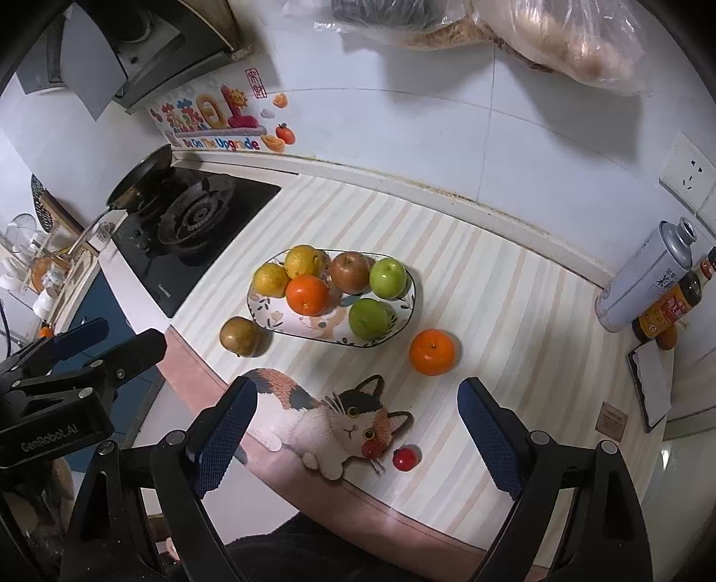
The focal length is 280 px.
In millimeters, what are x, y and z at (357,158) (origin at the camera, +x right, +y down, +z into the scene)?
(2, -302, 515)

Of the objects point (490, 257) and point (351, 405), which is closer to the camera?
point (351, 405)

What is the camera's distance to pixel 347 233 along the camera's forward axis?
1.698 ft

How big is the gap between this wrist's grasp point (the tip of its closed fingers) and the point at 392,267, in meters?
0.275

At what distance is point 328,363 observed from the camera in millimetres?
408

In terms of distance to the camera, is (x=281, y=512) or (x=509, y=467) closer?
(x=509, y=467)

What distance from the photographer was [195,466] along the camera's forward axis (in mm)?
63

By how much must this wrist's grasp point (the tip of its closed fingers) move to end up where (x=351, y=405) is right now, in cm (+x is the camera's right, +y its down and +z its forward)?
(-0.8, 10.5, 24.4)

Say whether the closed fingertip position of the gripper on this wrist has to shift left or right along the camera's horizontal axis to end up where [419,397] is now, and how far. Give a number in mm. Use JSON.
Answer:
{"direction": "right", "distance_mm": 86}

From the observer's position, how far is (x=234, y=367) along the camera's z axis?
42.9 cm

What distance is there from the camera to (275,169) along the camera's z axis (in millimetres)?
673

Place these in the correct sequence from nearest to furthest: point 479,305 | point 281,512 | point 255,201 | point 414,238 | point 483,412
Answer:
point 483,412
point 479,305
point 414,238
point 255,201
point 281,512

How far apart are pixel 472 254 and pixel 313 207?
0.342m

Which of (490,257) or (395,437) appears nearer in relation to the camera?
(395,437)

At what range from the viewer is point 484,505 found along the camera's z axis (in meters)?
0.272

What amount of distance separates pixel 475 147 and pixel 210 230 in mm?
596

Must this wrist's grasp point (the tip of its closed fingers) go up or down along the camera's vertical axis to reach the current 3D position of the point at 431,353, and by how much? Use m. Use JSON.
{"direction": "down", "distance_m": 0.025}

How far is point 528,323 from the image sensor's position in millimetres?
377

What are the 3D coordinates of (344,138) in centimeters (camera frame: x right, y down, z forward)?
(-2.3, -33.1, 48.0)

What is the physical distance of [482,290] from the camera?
417mm

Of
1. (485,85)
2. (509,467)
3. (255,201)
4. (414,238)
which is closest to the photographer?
(509,467)

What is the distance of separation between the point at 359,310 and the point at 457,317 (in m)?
0.154

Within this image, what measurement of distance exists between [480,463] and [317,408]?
0.246 meters

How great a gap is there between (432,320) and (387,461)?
216 millimetres

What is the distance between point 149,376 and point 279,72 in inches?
61.23

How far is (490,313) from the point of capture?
1.303 feet

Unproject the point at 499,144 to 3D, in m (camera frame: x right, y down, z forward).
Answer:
(0.212, -0.236, 0.318)
